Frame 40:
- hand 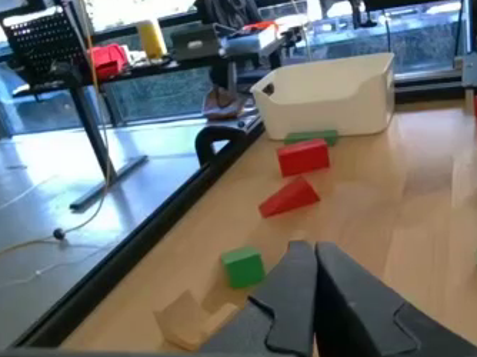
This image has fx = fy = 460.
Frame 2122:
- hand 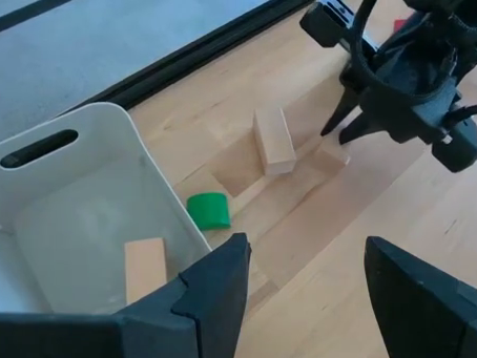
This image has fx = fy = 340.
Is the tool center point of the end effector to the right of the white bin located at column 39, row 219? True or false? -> True
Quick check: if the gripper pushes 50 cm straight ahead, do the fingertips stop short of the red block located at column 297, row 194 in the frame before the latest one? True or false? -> False
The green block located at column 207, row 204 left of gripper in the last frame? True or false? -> True
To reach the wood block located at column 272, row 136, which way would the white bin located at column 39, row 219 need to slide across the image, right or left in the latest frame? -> Right
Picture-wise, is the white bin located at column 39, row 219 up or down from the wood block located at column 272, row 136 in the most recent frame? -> Down
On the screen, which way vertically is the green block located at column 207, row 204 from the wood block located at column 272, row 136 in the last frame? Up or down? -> Down
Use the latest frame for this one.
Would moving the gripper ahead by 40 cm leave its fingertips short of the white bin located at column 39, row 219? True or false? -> False
